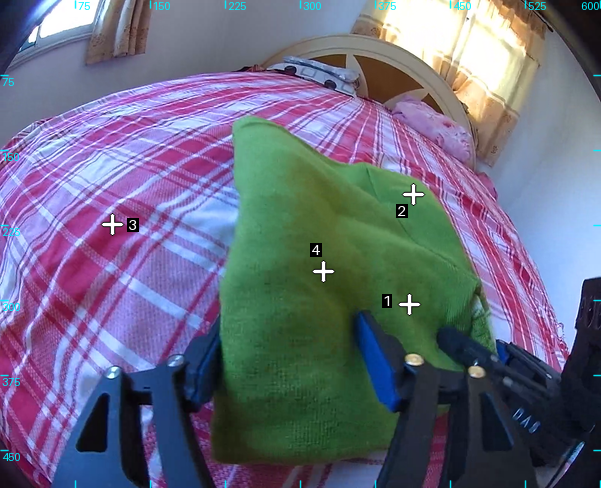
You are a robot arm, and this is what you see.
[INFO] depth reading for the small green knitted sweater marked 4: 0.109 metres.
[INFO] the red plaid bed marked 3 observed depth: 0.134 metres.
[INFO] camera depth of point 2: 0.200 metres.
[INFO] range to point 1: 0.129 metres.
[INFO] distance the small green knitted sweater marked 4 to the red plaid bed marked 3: 0.157 metres.
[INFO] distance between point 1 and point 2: 0.124 metres.
